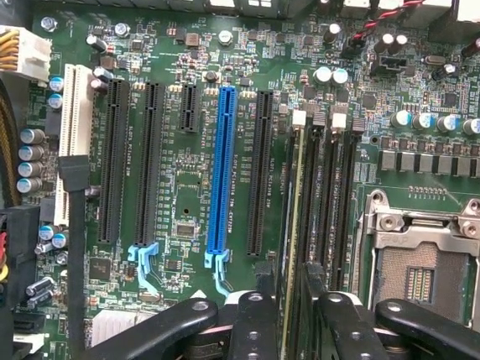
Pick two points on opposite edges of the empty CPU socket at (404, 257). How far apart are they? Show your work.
Real size ≈ 6.7 cm
Edges: (362, 254), (479, 264)
Size in the image = √((479 − 362)² + (264 − 254)²) = 117 px
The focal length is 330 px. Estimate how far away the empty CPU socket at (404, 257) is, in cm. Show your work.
Depth = focal length × real size ÷ size in the image = 330 × 6.7 ÷ 117 = 18.9 cm
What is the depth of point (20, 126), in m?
0.181
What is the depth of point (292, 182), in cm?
18.4
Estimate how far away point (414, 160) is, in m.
0.182
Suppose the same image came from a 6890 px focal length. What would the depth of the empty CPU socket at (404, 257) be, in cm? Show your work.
Depth = focal length × real size ÷ size in the image = 6890 × 6.7 ÷ 117 = 394.6 cm
